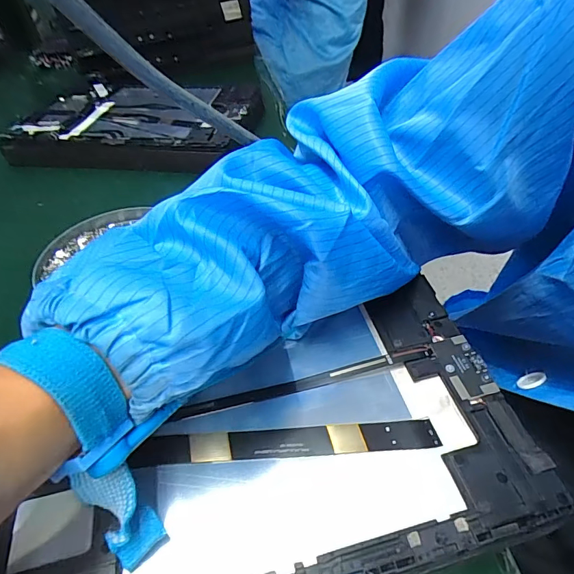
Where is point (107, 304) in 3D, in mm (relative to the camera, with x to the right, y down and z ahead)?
(-61, 6, 142)

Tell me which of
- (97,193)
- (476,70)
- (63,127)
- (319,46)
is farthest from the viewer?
(319,46)

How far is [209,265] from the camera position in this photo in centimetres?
17.6

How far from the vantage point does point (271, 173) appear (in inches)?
8.13

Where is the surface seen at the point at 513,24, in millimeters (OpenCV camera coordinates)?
(103, -119, 189)

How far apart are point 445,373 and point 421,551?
84 millimetres

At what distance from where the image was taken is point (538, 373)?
0.299 meters

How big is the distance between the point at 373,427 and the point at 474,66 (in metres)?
0.183

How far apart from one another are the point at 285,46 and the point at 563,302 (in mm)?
1023

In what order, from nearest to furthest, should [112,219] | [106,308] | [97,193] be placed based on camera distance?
1. [106,308]
2. [112,219]
3. [97,193]

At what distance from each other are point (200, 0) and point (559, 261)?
0.560m

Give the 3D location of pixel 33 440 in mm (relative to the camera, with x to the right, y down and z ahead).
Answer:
(-74, 45, 122)

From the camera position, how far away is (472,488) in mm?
171

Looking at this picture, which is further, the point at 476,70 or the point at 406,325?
the point at 406,325

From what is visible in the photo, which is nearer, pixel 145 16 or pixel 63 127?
pixel 63 127

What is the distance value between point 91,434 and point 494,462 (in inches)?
6.42

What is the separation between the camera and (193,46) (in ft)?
1.934

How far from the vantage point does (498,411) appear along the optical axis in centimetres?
19.5

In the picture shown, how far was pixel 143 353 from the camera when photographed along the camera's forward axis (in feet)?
0.461

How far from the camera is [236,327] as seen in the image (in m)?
0.155

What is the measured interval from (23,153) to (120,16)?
238mm

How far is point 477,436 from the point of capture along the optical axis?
0.613 ft

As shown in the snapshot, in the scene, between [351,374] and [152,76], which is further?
[351,374]
